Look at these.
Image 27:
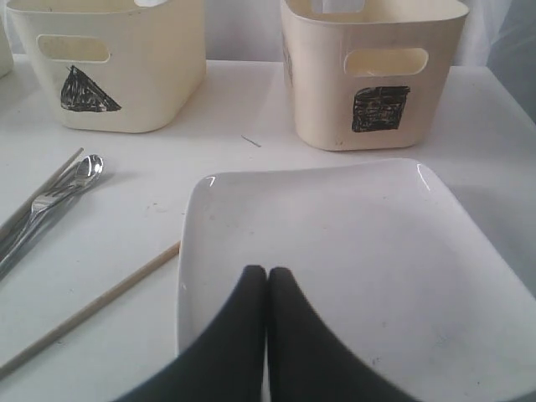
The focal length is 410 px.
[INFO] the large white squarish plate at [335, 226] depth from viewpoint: 369 mm
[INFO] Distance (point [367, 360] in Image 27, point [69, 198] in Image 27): 316 mm
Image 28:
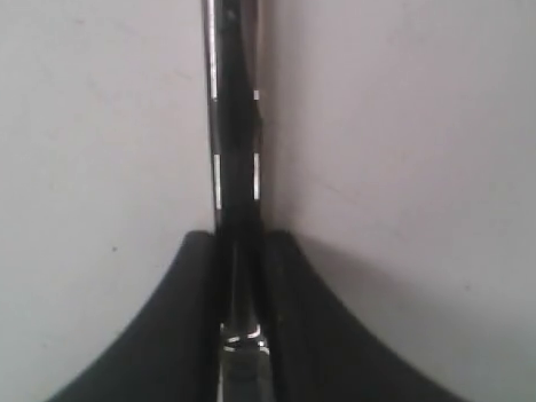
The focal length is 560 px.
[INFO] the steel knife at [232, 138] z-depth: 104 mm
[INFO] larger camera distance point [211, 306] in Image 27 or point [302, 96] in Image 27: Point [302, 96] in Image 27
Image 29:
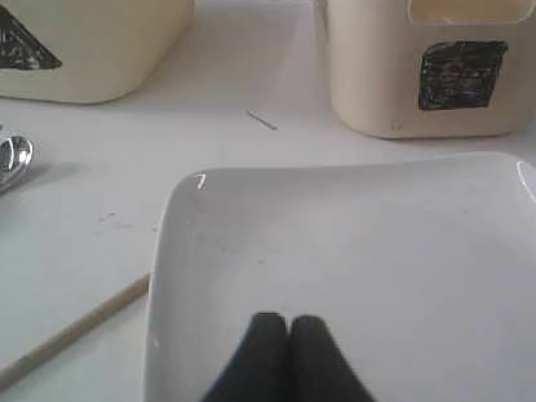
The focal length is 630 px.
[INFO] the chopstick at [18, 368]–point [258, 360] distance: 254 mm
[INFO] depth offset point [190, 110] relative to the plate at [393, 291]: 176 mm
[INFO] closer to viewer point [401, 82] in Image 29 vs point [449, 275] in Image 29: Point [449, 275] in Image 29
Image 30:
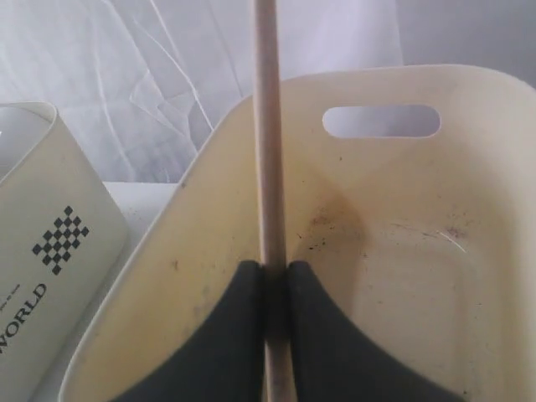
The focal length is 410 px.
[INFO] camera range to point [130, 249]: 422 mm
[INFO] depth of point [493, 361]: 273 mm
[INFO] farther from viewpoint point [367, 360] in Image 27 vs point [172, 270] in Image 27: Point [172, 270] in Image 27
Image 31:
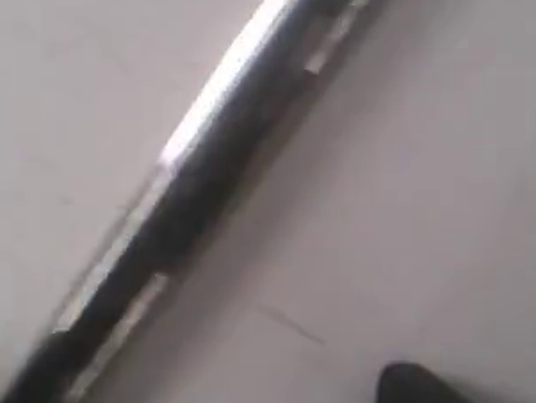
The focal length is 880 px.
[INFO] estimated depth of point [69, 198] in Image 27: 414 mm
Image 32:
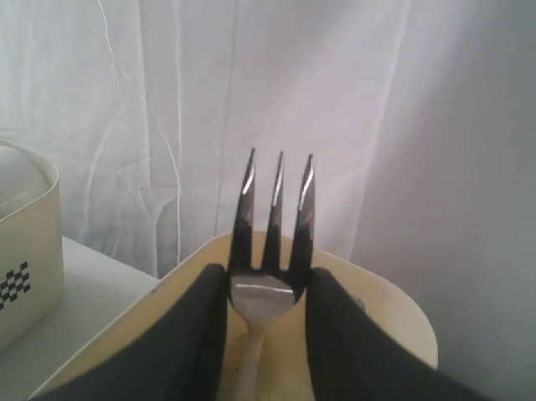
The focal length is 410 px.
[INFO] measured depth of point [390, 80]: 354 mm
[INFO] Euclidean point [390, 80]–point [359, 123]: 46 mm
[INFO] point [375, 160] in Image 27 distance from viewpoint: 417 mm
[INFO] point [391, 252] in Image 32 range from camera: 428 mm
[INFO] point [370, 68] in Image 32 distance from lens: 356 mm
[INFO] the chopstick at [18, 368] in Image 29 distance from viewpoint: 314 mm
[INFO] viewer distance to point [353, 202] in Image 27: 394 mm
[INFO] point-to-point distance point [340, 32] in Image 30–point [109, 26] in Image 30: 237 mm
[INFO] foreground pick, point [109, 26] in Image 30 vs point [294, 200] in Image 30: Point [294, 200] in Image 30
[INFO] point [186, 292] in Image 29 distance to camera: 346 mm
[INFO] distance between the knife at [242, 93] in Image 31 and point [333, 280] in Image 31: 28 mm
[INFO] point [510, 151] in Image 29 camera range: 456 mm
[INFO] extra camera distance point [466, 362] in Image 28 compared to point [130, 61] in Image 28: 29 mm
